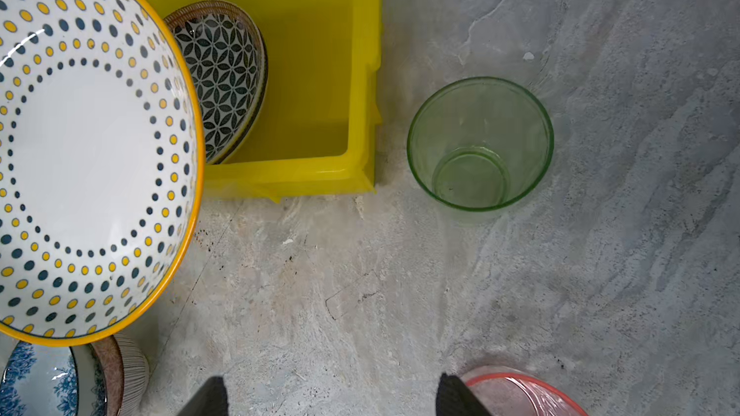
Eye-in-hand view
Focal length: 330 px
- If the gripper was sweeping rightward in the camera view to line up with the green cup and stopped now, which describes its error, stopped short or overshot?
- Stopped short.
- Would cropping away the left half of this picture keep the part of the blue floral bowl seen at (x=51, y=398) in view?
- No.
